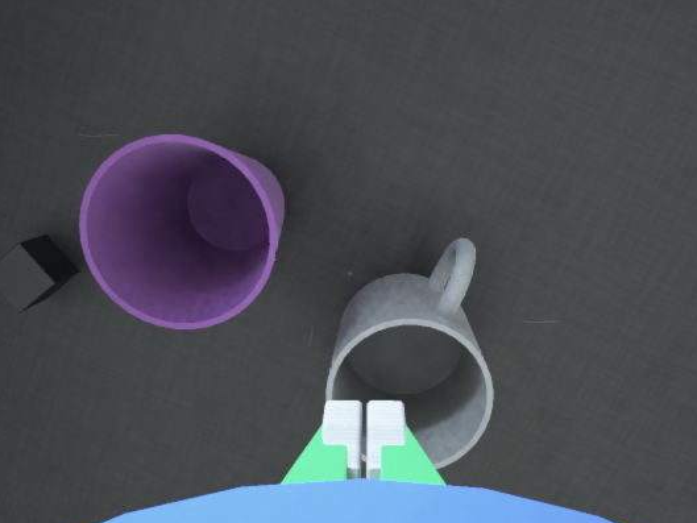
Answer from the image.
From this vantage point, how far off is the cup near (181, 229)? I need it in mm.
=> The depth is 347 mm.
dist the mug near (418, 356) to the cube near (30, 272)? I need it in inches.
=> 9.1 in
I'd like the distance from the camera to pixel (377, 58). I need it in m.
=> It's 0.339 m away.
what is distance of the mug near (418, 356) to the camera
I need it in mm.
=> It's 372 mm away.
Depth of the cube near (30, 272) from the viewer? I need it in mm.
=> Roughly 348 mm.
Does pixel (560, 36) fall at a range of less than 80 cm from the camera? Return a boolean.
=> True
